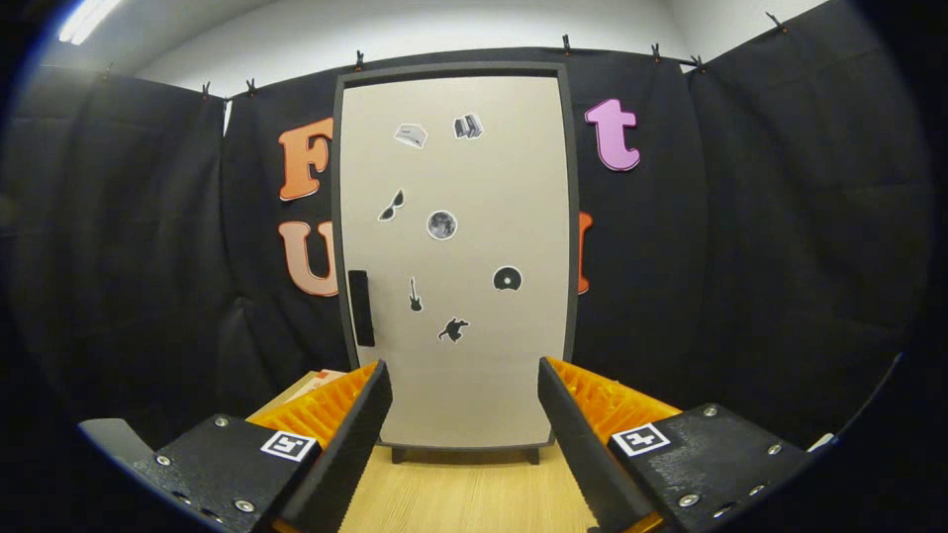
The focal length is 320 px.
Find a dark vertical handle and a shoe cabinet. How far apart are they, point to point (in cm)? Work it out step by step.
Dark vertical handle: at (360, 308), depth ≈ 44.7 cm
Shoe cabinet: at (456, 257), depth ≈ 45.0 cm
Offset across the image ≈ 16.5 cm
Depth offset = 45.0 - 44.7 = 0.3 cm
Distance = √(offset across the image² + depth offset²) = √(16.5² + 0.3²) = 16.5 cm
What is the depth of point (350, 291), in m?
0.45
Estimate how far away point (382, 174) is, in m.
0.45
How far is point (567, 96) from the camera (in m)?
0.43
